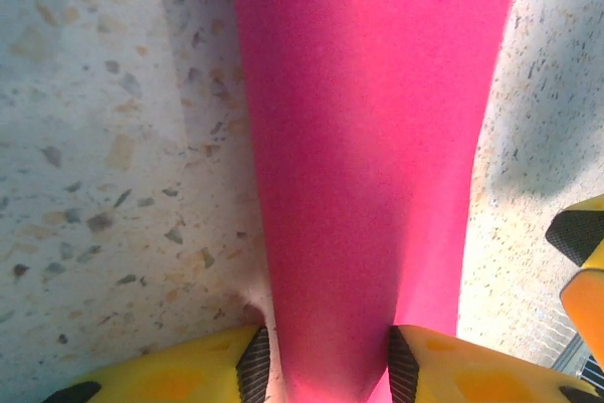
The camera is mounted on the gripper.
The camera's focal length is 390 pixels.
Distance from the fingertips to the pink sheet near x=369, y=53: 0.065 metres.
